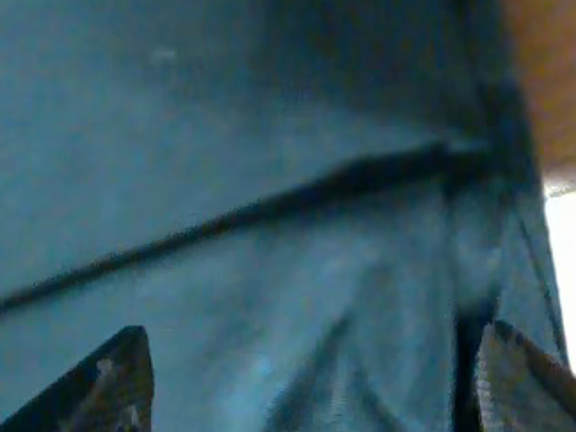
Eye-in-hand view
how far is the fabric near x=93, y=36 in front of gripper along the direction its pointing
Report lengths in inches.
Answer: 2.5
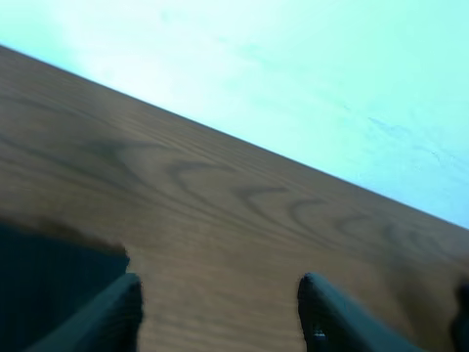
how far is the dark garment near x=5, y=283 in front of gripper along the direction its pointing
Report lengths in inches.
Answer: 4.8
